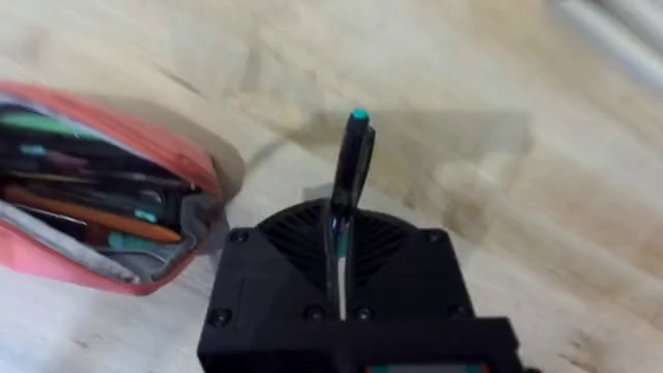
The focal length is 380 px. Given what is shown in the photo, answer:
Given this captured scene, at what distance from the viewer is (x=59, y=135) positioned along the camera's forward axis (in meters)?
0.235

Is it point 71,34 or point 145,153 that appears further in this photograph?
point 71,34

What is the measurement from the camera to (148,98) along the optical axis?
0.876 ft

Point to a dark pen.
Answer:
(350, 171)

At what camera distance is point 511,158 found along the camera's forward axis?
281 mm

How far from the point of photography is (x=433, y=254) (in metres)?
0.151

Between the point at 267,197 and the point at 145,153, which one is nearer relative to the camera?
the point at 145,153

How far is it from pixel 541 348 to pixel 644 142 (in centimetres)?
17.6

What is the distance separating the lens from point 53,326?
28.5 centimetres

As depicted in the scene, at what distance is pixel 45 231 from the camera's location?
19.6cm

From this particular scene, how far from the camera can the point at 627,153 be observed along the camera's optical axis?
283 millimetres

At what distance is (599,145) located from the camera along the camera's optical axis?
0.925 feet

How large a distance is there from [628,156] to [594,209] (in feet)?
0.152

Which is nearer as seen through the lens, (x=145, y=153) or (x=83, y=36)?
(x=145, y=153)

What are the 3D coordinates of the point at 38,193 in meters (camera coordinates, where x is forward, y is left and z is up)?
(0.239, 0.188, -0.008)

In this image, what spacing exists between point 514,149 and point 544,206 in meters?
0.050

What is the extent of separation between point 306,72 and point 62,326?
26.4cm

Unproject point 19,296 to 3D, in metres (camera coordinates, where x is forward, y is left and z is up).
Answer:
(0.281, 0.235, -0.086)
